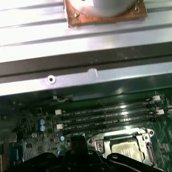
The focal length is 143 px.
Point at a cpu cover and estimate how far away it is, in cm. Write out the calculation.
Location: (120, 133)
Edges: (93, 136), (152, 148)
Size in pixels = sqrt((152 - 93)^2 + (148 - 136)^2) = 60 px
Actual size ≈ 8.7 cm
Distance from the camera = focal length * actual size / size in pixels = 143 * 8.7 / 60 = 20.7 cm
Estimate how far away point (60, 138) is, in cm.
20.5
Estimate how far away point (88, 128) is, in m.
0.215
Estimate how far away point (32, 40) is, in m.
0.267
